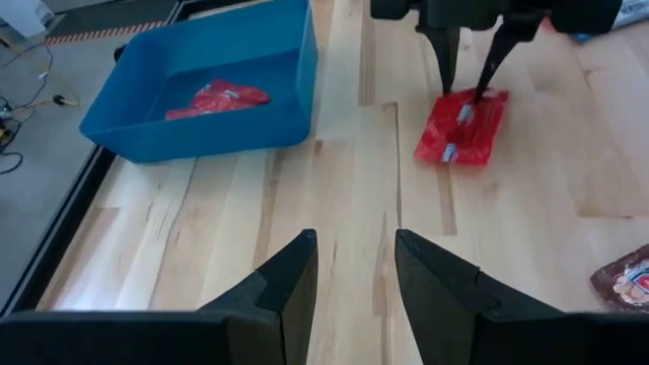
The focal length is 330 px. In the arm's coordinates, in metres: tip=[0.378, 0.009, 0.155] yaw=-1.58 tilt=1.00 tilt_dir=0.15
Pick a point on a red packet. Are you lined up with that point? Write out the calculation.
Red packet: at (456, 142)
Where the gripper would land if lowered straight down: (394, 339)
Gap right in the picture ~ 0.077 m
Gap up in the picture ~ 0.162 m
Picture right, in the arm's axes = (cos(yaw), sin(yaw)) = (cos(-1.58), sin(-1.58)) = (-0.009, -1.000)
Picture up, in the arm's axes = (-sin(yaw), cos(yaw)) = (1.000, -0.009)
Move = gap right * picture right + gap up * picture up = 0.077 * (-0.009, -1.000) + 0.162 * (1.000, -0.009) = (0.161, -0.078) m
Goal = tip + move = (0.378, 0.009) + (0.161, -0.078) = (0.539, -0.069) m
Distance to move = sqrt(0.161**2 + (-0.078)**2) = 0.179 m
Lined up (within 0.02 m)? 0.179 >= 0.02, so no
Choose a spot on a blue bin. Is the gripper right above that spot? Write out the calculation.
Blue bin: at (246, 46)
Where the gripper would land if lowered straight down: (394, 339)
Gap right in the picture ~ -0.153 m
Gap up in the picture ~ 0.370 m
Picture right, in the arm's axes = (cos(yaw), sin(yaw)) = (cos(-1.58), sin(-1.58)) = (-0.009, -1.000)
Picture up, in the arm's axes = (-sin(yaw), cos(yaw)) = (1.000, -0.009)
Move = gap right * picture right + gap up * picture up = -0.153 * (-0.009, -1.000) + 0.370 * (1.000, -0.009) = (0.371, 0.150) m
Goal = tip + move = (0.378, 0.009) + (0.371, 0.150) = (0.749, 0.159) m
Distance to move = sqrt(0.371**2 + 0.150**2) = 0.400 m
Lined up (within 0.02 m)? 0.400 >= 0.02, so no
